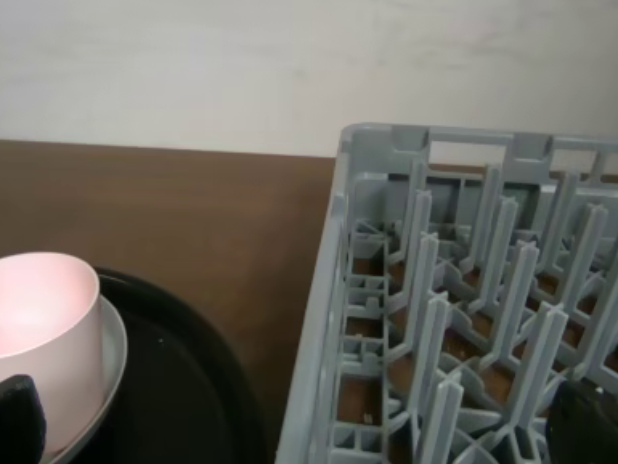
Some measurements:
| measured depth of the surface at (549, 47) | 54.0 centimetres |
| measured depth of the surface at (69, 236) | 46.3 centimetres |
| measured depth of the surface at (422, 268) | 29.9 centimetres |
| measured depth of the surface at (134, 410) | 29.5 centimetres |
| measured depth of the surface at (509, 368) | 32.1 centimetres |
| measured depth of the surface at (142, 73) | 59.1 centimetres |
